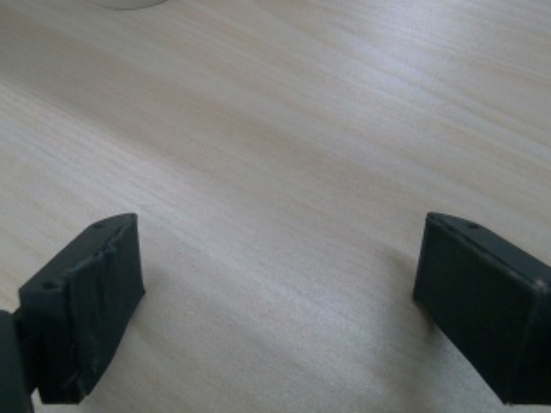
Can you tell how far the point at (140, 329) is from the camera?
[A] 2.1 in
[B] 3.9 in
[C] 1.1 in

B

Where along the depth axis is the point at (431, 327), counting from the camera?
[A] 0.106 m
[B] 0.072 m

A

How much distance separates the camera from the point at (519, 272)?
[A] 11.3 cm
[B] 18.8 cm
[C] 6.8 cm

C

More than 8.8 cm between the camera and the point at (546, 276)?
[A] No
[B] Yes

A

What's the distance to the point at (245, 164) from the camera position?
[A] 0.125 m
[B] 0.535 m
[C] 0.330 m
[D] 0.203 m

A

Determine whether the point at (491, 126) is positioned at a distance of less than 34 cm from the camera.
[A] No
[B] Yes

B

